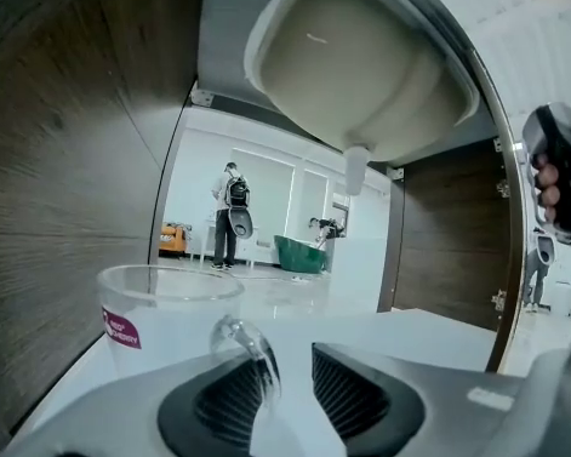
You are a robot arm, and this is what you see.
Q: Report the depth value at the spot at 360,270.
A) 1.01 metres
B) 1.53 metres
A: B) 1.53 metres
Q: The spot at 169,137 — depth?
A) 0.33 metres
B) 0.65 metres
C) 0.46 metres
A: A) 0.33 metres
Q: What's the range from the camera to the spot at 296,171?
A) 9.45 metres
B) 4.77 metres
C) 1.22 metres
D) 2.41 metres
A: B) 4.77 metres
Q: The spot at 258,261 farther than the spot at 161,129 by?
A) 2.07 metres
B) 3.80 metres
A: B) 3.80 metres
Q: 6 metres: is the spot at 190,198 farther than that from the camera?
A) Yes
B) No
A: B) No
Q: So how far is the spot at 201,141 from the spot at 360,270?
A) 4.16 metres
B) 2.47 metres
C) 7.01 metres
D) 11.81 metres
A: A) 4.16 metres
